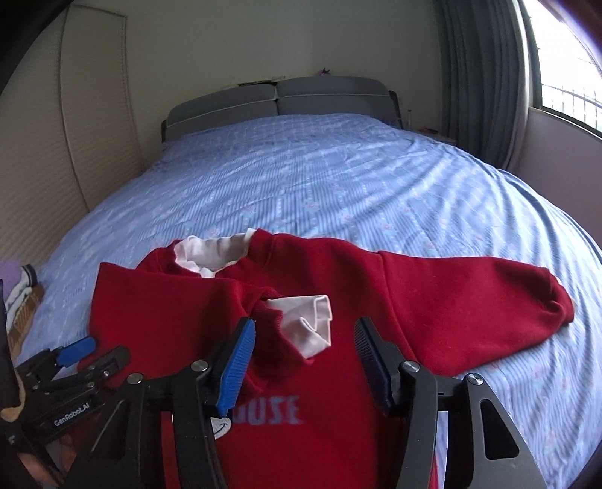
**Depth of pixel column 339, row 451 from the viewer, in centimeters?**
~11.9 cm

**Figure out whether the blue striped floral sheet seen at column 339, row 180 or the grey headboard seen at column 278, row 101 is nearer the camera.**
the blue striped floral sheet

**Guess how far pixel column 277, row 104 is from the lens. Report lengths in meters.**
~1.413 m

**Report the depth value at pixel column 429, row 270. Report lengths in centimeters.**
~23.2 cm

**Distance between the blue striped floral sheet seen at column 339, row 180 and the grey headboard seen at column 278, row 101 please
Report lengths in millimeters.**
~1393 mm

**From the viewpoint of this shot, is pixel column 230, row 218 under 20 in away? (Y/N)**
Y

